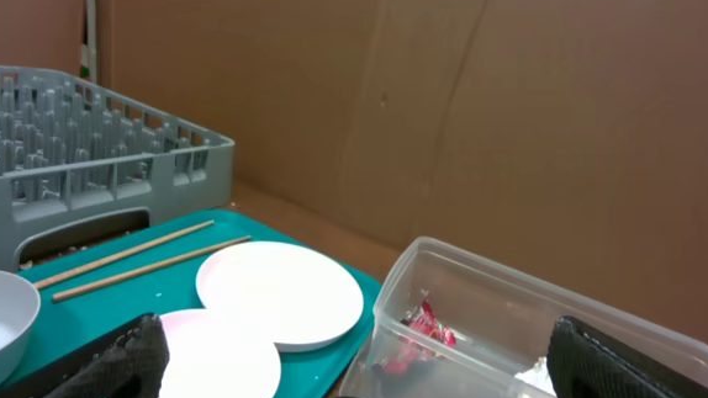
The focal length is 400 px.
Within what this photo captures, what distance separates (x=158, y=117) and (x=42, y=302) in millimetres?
417

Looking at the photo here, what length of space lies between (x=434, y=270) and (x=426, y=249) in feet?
0.090

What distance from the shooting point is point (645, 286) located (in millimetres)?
534

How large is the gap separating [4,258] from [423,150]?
1.704 feet

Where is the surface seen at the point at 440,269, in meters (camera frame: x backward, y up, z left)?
(-0.456, -0.080, -0.099)

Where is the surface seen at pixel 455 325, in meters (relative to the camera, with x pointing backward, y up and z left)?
(-0.472, -0.149, -0.120)

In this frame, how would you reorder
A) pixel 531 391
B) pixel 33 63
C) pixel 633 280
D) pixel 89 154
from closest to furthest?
pixel 531 391 → pixel 633 280 → pixel 89 154 → pixel 33 63

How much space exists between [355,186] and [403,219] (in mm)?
99

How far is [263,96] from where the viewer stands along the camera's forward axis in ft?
2.344

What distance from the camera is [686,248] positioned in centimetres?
50.4

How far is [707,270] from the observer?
1.643 ft

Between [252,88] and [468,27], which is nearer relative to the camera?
[468,27]

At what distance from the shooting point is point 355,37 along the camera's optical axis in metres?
0.616

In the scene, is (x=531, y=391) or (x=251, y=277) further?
(x=251, y=277)

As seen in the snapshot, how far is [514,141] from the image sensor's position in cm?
55.9

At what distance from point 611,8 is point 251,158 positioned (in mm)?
602

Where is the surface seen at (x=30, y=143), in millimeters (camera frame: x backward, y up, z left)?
(-635, 89, 519)

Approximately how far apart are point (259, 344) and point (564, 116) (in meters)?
0.467

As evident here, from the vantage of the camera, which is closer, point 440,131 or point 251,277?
point 251,277

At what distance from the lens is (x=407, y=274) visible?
1.346ft

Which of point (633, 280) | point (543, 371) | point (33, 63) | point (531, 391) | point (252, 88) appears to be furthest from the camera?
point (33, 63)

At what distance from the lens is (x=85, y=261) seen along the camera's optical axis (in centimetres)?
42.9

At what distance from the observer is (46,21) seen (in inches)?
33.70
